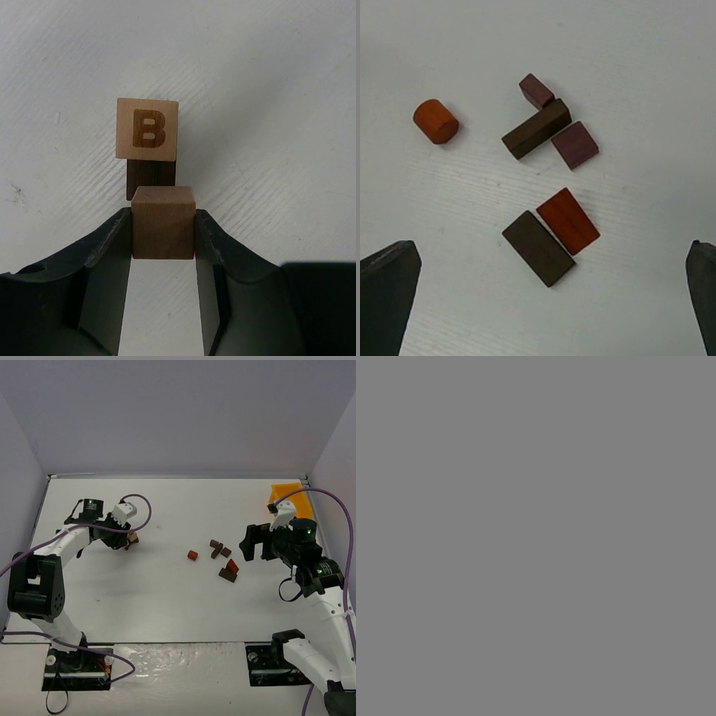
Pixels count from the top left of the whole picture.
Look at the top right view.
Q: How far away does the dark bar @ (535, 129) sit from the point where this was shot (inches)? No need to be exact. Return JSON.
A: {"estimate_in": 14}
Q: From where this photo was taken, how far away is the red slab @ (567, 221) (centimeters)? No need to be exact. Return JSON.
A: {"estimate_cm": 36}
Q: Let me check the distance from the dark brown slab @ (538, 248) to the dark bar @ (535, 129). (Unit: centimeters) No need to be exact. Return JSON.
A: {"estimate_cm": 10}
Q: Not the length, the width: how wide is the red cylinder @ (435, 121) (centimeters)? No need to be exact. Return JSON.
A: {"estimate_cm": 4}
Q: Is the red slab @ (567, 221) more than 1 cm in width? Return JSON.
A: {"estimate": true}
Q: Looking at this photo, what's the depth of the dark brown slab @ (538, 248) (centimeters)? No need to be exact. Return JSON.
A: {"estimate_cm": 36}
